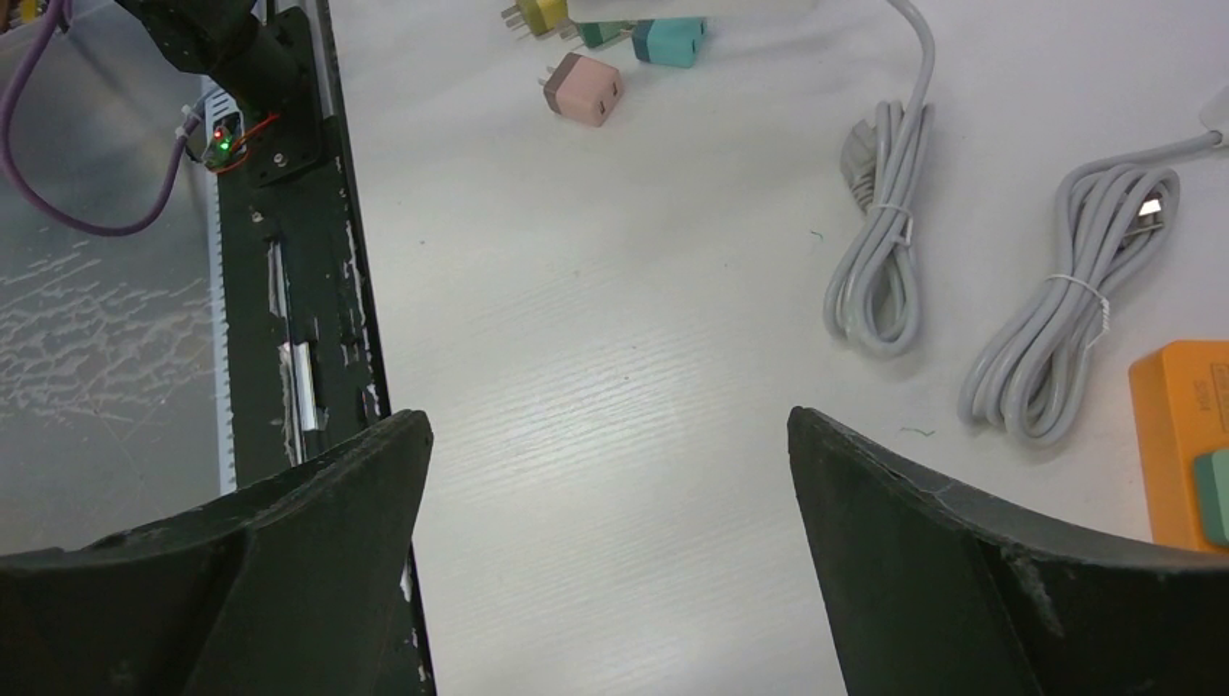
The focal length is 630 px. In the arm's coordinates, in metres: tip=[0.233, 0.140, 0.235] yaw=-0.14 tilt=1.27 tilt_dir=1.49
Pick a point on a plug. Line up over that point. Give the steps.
Plug: pixel (581, 90)
Going straight down, the gripper lands at: (692, 522)
Offset right in the picture ≈ -0.062 m
Offset up in the picture ≈ 0.301 m
Picture right, in the arm's axes = (cos(yaw), sin(yaw)) = (cos(-0.14), sin(-0.14)) = (0.990, -0.140)
Picture up, in the arm's axes = (-sin(yaw), cos(yaw)) = (0.140, 0.990)
Move = offset right · picture right + offset up · picture up = -0.062 · (0.990, -0.140) + 0.301 · (0.140, 0.990) = (-0.019, 0.307) m
Target = tip + move = (0.233, 0.140) + (-0.019, 0.307) = (0.214, 0.447) m
Distance to move = √((-0.019)² + 0.307²) = 0.308 m
Lined up before the move (within 0.02 m)? 0.308 ≥ 0.02, so no
